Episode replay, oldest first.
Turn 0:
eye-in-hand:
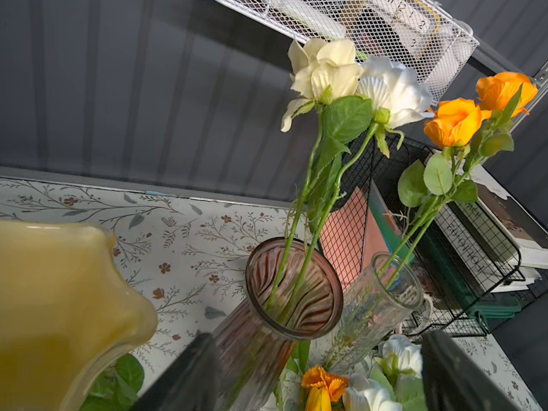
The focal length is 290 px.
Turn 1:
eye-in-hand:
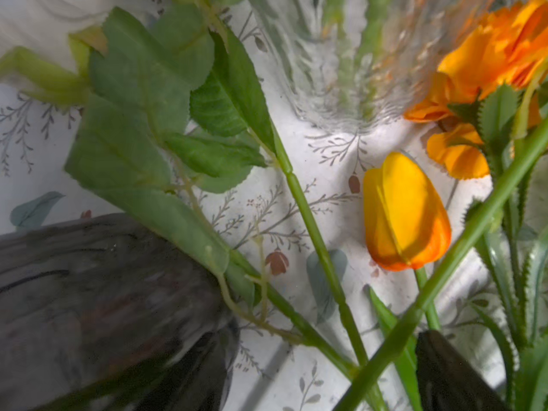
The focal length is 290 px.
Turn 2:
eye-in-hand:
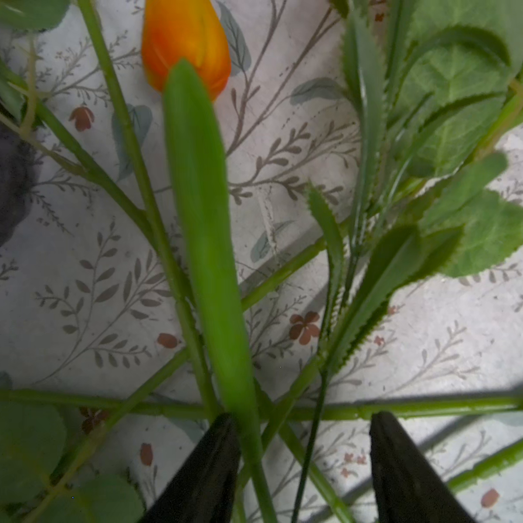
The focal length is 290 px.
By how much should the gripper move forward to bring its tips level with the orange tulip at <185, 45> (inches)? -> 2.4 in forward.
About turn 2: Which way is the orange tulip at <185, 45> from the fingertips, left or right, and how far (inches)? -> 1.6 in left, approximately.
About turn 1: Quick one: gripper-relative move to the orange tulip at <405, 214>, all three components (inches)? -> 1.3 in right, 1.1 in up and 1.3 in forward to get there.
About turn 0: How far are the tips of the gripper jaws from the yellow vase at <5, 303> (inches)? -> About 9.2 in straight-line.
